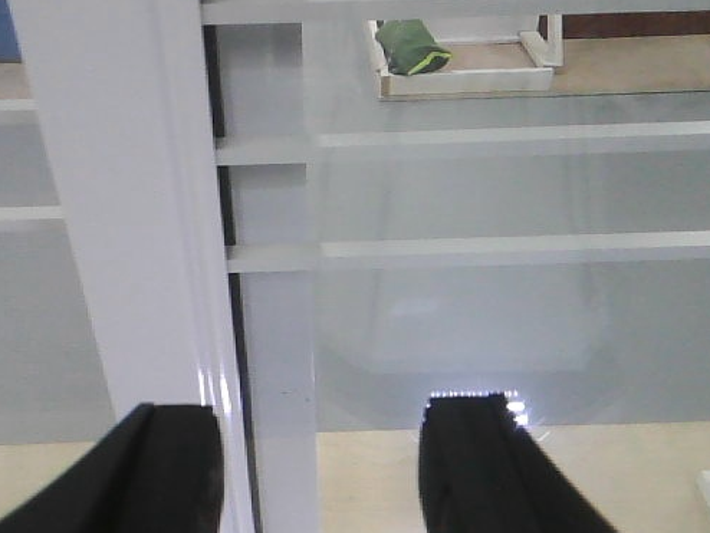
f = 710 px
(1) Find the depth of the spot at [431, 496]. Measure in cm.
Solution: 10.2 centimetres
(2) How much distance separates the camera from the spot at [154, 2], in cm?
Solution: 30.4 centimetres
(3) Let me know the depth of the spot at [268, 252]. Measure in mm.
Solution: 376 millimetres
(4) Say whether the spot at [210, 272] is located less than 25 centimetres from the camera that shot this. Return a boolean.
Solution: false
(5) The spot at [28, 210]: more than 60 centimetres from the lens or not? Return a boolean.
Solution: false
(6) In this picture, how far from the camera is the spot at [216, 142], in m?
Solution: 0.332 metres
